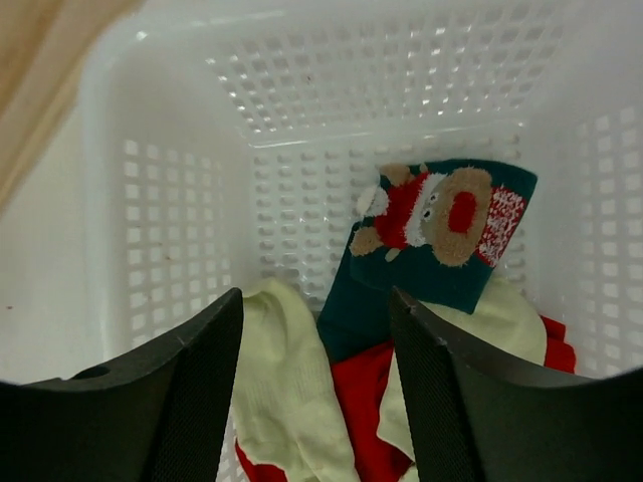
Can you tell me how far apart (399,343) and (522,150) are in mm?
175

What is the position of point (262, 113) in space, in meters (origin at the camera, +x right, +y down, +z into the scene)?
(-0.033, -0.074, 0.228)

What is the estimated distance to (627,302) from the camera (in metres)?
0.187

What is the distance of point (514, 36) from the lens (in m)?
0.171

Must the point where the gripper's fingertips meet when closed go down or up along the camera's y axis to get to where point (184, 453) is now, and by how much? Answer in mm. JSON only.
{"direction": "down", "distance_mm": 23}

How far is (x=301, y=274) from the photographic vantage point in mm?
260

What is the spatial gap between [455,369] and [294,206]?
0.636 ft

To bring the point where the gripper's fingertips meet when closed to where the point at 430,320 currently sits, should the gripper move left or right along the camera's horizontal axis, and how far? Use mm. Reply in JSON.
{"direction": "right", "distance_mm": 33}

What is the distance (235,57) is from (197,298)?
0.426ft

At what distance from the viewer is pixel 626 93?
178mm

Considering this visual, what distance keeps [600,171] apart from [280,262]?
0.187m

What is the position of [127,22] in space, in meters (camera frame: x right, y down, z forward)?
(-0.082, -0.093, 0.164)

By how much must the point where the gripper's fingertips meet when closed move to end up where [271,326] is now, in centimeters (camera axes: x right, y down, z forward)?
(-2.8, 3.2, 9.7)

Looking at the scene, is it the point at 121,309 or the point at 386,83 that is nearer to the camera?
the point at 121,309

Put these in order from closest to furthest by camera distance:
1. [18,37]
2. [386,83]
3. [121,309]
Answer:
[121,309], [386,83], [18,37]

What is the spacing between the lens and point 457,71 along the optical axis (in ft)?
0.641

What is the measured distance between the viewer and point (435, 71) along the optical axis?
0.639 feet

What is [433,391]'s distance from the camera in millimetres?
89

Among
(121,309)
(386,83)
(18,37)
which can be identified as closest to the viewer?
(121,309)

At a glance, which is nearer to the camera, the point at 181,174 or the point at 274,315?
the point at 181,174

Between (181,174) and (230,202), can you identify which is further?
(230,202)

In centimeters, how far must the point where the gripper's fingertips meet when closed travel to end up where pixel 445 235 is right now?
8.7

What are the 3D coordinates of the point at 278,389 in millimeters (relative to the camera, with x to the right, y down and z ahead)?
(-26, 92, 245)

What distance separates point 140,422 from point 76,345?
0.924 ft

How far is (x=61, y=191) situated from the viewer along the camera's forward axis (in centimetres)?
28.9

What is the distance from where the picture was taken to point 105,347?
0.569ft

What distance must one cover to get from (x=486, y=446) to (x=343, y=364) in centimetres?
18.4
